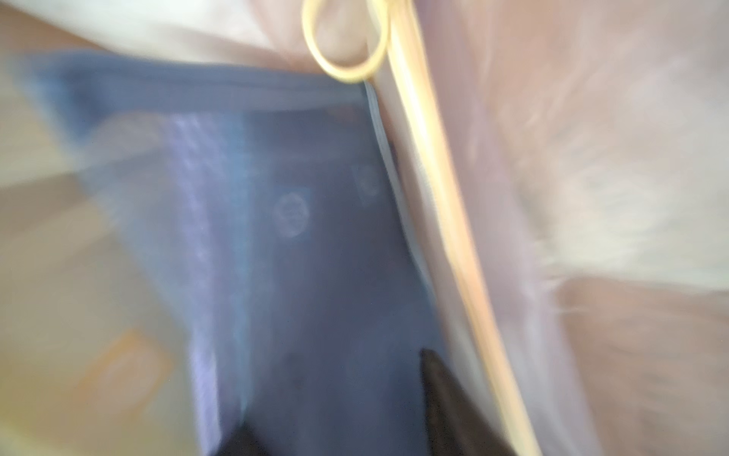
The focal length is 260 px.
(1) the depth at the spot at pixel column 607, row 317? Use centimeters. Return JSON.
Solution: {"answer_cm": 11.7}
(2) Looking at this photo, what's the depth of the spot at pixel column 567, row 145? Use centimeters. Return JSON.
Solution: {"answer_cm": 10.0}
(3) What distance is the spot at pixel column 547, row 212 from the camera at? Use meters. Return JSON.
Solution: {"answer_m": 0.124}
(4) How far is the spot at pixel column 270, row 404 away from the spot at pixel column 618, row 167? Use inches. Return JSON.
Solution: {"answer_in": 5.4}
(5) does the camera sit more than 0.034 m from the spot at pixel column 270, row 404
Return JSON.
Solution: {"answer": true}
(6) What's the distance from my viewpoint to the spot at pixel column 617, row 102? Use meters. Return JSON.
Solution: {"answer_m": 0.082}
